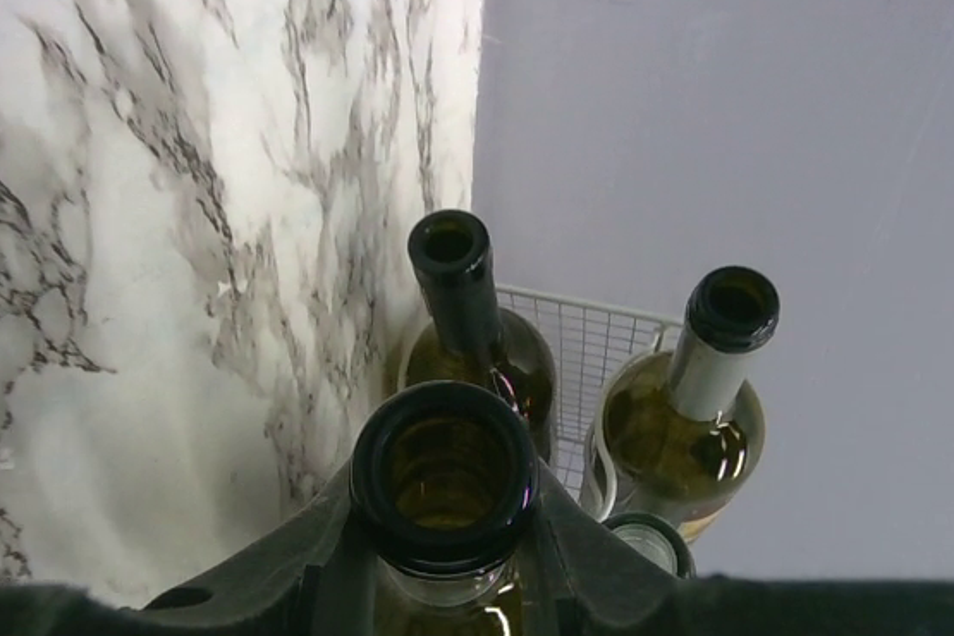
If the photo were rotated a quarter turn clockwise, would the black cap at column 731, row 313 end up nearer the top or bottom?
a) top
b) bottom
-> b
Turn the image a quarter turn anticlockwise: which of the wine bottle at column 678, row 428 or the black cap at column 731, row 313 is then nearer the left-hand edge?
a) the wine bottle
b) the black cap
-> b
